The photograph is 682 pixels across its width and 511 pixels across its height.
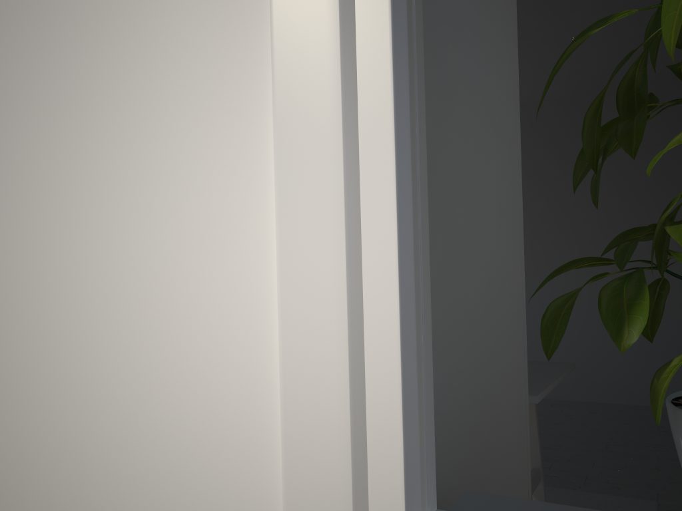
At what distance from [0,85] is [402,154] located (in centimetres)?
33

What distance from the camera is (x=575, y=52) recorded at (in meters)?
4.04

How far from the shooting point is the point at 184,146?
341 mm

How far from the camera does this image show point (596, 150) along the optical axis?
413 millimetres

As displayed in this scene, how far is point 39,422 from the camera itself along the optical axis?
0.41 meters

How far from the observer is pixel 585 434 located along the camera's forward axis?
387 centimetres

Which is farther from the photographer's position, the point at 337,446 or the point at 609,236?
the point at 609,236

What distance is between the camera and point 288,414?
0.98 ft

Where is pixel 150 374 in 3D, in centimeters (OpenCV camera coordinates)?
(-11, 6, 36)

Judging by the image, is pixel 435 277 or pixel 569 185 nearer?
pixel 435 277

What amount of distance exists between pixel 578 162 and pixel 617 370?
4858 millimetres

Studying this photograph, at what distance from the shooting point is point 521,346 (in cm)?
91

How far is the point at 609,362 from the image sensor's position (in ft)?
15.8

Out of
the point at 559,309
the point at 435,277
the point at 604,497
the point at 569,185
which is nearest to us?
the point at 559,309

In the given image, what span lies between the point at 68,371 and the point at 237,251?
16 cm

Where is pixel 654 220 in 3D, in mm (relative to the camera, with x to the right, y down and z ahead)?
(2477, -459, 4664)

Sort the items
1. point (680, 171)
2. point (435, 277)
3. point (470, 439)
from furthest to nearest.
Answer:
point (680, 171), point (470, 439), point (435, 277)

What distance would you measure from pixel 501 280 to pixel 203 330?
57 cm

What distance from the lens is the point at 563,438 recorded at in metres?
3.81

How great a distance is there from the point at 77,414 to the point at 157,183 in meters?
0.16

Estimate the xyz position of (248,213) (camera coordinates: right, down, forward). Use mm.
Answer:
(-50, -35, 318)

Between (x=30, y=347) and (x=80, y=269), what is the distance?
0.25 ft

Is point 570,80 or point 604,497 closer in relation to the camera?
point 604,497
